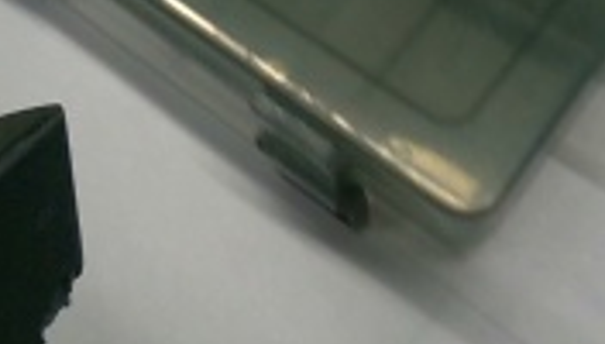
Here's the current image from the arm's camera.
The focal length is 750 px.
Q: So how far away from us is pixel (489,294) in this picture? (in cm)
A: 17.5 cm
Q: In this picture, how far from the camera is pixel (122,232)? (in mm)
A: 199 mm
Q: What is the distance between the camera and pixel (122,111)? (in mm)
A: 210 mm
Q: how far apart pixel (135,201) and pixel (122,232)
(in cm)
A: 0.9 cm
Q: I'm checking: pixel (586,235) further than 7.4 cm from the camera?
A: Yep
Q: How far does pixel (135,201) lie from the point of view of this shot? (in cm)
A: 20.1 cm
